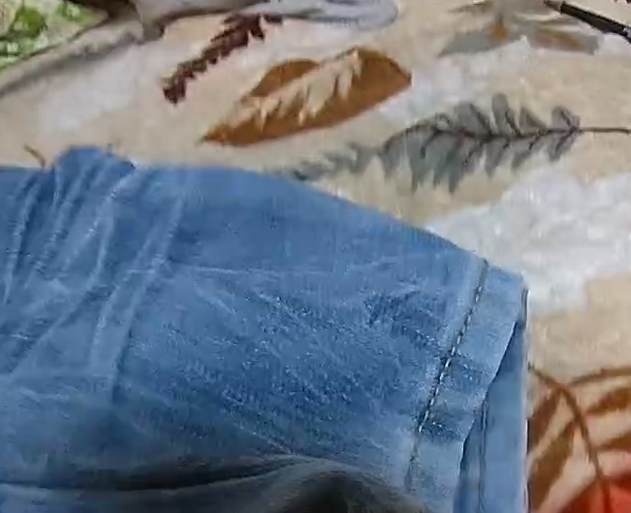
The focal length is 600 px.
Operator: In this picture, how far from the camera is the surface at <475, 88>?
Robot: 357 millimetres.
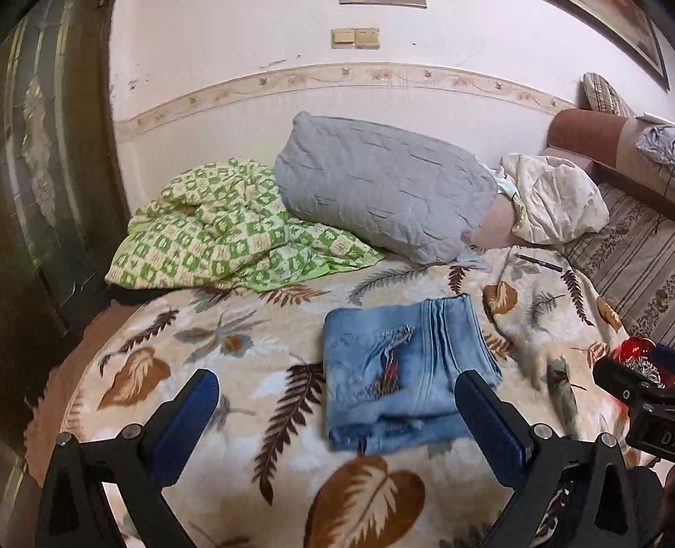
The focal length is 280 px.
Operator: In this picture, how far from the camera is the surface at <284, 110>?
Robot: 881 millimetres.
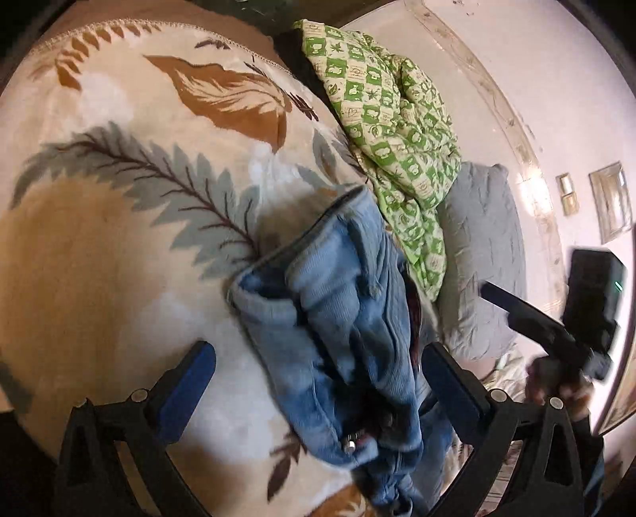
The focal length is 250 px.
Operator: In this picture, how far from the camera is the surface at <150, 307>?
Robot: 85 millimetres.
